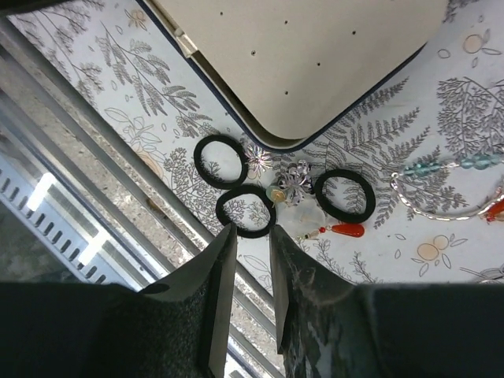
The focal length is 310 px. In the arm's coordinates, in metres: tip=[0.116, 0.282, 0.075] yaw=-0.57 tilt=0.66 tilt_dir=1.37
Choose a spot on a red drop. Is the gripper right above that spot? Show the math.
Red drop: pixel (346, 230)
Spot straight below the gripper: (278, 198)
Gap right in the picture ~ 0.045 m
Gap up in the picture ~ -0.019 m
Picture right, in the arm's axes = (cos(yaw), sin(yaw)) = (cos(-0.57), sin(-0.57)) = (0.842, -0.540)
Picture up, in the arm's axes = (-sin(yaw), cos(yaw)) = (0.540, 0.842)
Move = gap right * picture right + gap up * picture up = 0.045 * (0.842, -0.540) + (-0.019) * (0.540, 0.842) = (0.028, -0.040) m
New position = tip + move = (0.116, 0.282) + (0.028, -0.040) = (0.144, 0.242) m
Distance to move = sqrt(0.028**2 + (-0.040)**2) = 0.049 m
Lined up (within 0.02 m)? 0.049 >= 0.02, so no
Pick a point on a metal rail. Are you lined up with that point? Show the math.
Metal rail: pixel (95, 190)
Spot straight below the gripper: (278, 198)
Gap right in the picture ~ -0.152 m
Gap up in the picture ~ -0.005 m (as if seen from straight overhead; perspective puts the point's pixel above the landing spot)
Picture right, in the arm's axes = (cos(yaw), sin(yaw)) = (cos(-0.57), sin(-0.57)) = (0.842, -0.540)
Picture up, in the arm's axes = (-sin(yaw), cos(yaw)) = (0.540, 0.842)
Move = gap right * picture right + gap up * picture up = -0.152 * (0.842, -0.540) + (-0.005) * (0.540, 0.842) = (-0.131, 0.078) m
New position = tip + move = (0.116, 0.282) + (-0.131, 0.078) = (-0.015, 0.360) m
Distance to move = sqrt((-0.131)**2 + 0.078**2) = 0.152 m
Lined up (within 0.02 m)? 0.152 >= 0.02, so no
